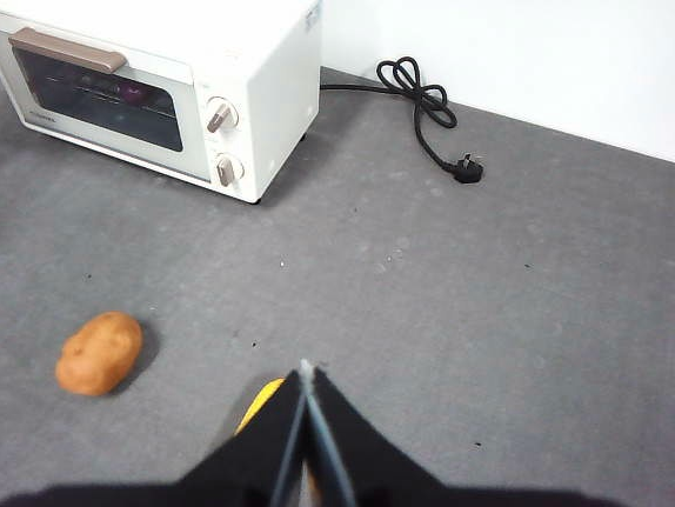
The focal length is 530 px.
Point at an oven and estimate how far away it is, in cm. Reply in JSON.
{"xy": [264, 71], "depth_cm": 55.2}
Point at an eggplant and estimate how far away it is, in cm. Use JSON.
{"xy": [133, 89], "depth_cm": 59.8}
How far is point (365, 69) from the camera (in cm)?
86.5
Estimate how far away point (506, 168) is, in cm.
76.1
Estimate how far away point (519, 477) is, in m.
0.505
